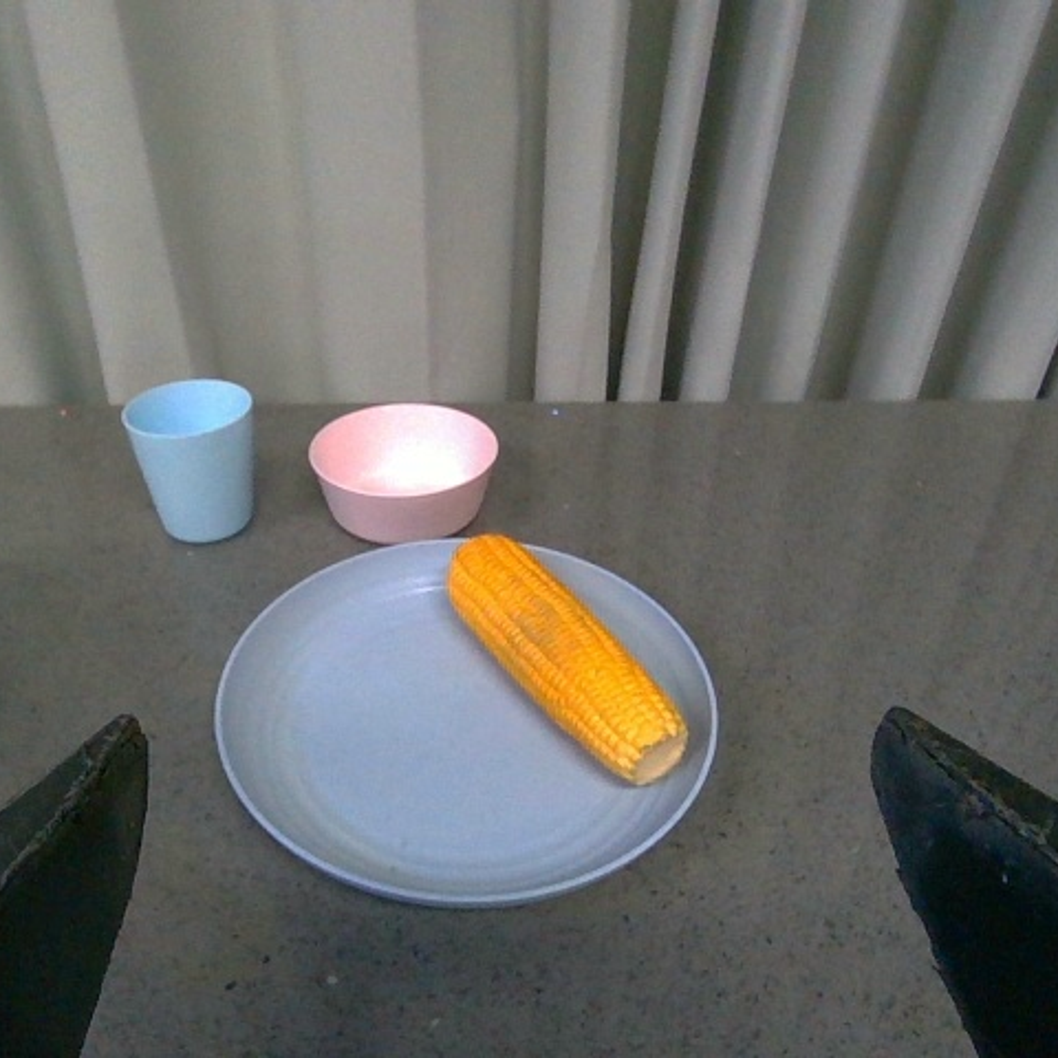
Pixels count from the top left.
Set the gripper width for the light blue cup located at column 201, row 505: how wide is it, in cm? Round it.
I'd estimate 7 cm.
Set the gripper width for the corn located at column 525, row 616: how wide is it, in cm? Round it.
I'd estimate 5 cm.
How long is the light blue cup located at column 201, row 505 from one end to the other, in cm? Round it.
That's around 10 cm.
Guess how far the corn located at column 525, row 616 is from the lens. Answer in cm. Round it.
It's about 42 cm away.
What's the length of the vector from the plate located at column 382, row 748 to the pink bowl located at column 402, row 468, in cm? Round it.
Estimated: 26 cm.
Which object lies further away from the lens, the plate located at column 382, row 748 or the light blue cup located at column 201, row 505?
The more distant is the light blue cup.
